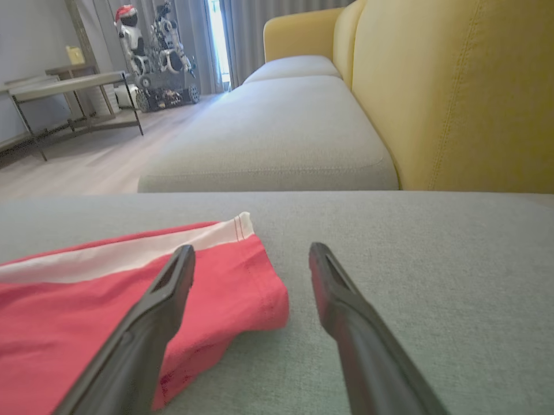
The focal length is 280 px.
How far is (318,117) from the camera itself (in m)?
0.773

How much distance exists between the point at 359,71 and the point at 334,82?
0.112 m

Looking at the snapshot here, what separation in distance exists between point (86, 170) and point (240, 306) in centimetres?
190.7

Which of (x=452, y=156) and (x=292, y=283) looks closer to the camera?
(x=292, y=283)

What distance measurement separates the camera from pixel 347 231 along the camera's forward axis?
29.3 cm

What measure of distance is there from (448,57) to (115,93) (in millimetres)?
3695

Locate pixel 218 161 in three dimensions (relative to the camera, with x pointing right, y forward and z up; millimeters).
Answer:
(-125, 604, 99)

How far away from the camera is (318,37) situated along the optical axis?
8.302 ft

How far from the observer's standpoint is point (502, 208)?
32.9 centimetres

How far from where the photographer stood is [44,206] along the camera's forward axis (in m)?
0.424

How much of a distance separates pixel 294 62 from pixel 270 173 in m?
1.835

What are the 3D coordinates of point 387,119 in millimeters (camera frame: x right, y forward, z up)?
(254, 702, 203)

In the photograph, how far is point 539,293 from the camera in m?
0.216

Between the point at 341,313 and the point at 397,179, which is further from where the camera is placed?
the point at 397,179

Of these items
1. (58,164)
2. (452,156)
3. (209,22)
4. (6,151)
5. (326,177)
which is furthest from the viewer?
(209,22)

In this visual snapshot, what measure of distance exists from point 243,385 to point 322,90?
1099 mm

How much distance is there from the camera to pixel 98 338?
0.179m

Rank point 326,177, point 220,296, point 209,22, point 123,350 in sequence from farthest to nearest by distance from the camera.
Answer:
point 209,22 > point 326,177 > point 220,296 > point 123,350

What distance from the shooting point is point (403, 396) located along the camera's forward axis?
2.19 inches

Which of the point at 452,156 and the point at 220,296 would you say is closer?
the point at 220,296

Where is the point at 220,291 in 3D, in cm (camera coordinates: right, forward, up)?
(-4.0, 19.7, -6.1)

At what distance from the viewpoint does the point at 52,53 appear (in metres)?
2.711

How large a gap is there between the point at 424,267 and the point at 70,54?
3.522m
